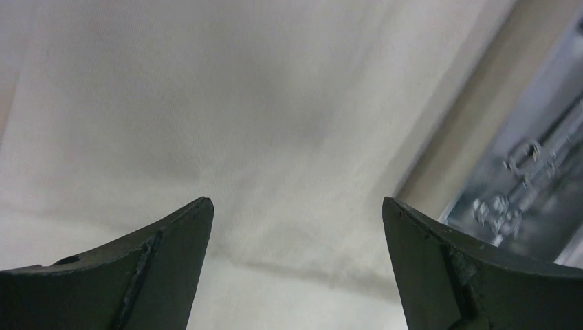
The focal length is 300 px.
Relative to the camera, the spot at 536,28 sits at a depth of 7 inches.
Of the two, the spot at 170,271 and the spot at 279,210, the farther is the spot at 279,210.
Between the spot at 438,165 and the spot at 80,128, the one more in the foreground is the spot at 80,128.
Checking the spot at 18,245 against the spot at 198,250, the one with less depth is the spot at 198,250.
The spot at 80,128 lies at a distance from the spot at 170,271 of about 3 inches.
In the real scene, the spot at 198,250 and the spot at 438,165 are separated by 6 inches, point to point.
